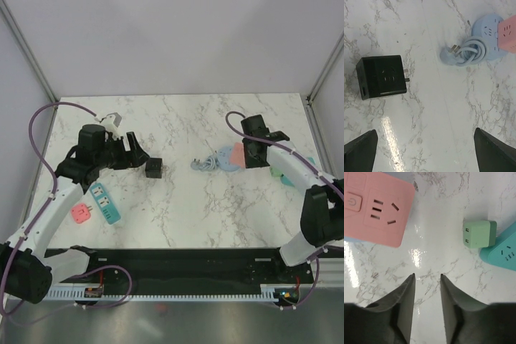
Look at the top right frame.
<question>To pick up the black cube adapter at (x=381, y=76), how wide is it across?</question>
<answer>2.9 inches</answer>
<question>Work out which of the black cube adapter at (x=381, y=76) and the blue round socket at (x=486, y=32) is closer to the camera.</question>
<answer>The black cube adapter</answer>
